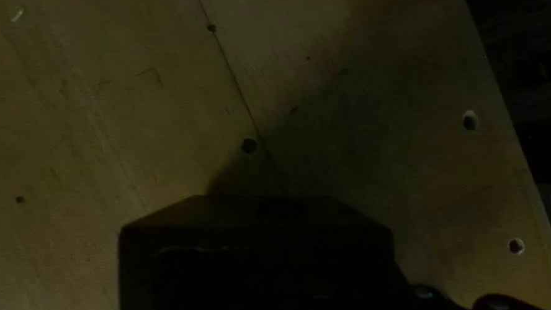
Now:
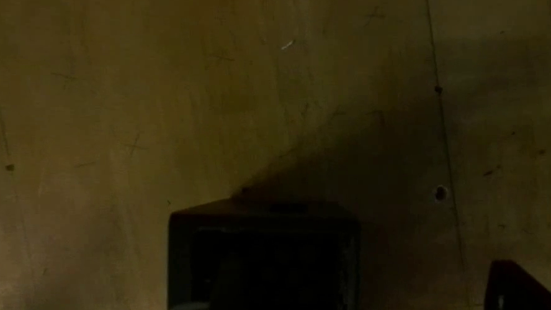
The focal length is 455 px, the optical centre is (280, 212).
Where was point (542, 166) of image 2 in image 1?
[350, 87]
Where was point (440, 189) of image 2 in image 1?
[247, 141]
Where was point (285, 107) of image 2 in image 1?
[39, 89]
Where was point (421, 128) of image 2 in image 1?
[204, 76]
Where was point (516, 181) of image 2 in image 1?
[327, 111]
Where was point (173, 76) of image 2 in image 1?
out of view
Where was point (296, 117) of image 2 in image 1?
[55, 98]
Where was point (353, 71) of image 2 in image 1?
[108, 28]
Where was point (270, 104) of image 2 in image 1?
[19, 90]
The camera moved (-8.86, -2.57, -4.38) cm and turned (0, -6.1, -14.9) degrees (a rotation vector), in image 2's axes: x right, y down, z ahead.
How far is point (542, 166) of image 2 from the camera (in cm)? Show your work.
Match in image 1: (350, 87)
Lens distortion: small
With the camera's turn undone = (350, 87) rotated by (0, 6.1, 14.9) degrees = (431, 113)
Disparity in x = 431 − 542 = -111 px
Pixels from centre = 431 − 280 = 151 px
Depth = (focal length × move right − pixels from centre × move ahead) / disparity = (455 × (-8.86) − 151 × (-4.38)) / (-111) = (-4031.3 − (-661.38)) / (-111) = -3369.92 / (-111) = 30.4 cm
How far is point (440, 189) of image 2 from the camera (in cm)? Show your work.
Match in image 1: (247, 141)
Lens distortion: small
With the camera's turn undone = (247, 141) rotated by (0, 6.1, 14.9) degrees = (314, 141)
Disparity in x = 314 − 440 = -126 px
Pixels from centre = 314 − 280 = 34 px
Depth = (focal length × move right − pixels from centre × move ahead) / disparity = (455 × (-8.86) − 34 × (-4.38)) / (-126) = (-4031.3 − (-148.92)) / (-126) = -3882.38 / (-126) = 30.8 cm
